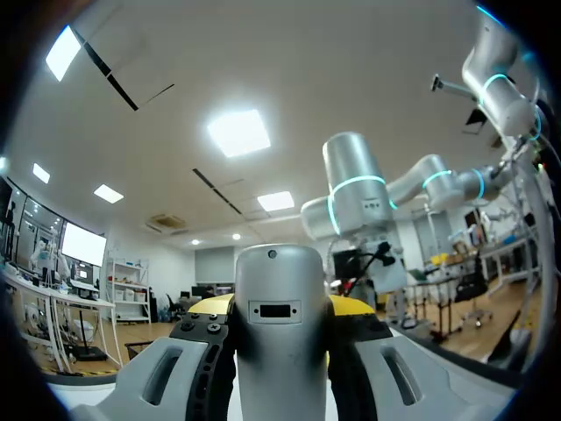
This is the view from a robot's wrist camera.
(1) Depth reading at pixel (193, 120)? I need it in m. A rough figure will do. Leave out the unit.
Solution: 1.7
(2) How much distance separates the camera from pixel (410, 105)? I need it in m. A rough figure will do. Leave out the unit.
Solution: 1.6
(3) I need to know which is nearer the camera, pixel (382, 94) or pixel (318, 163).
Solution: pixel (382, 94)
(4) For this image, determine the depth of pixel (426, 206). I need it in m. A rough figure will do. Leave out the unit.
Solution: 3.8
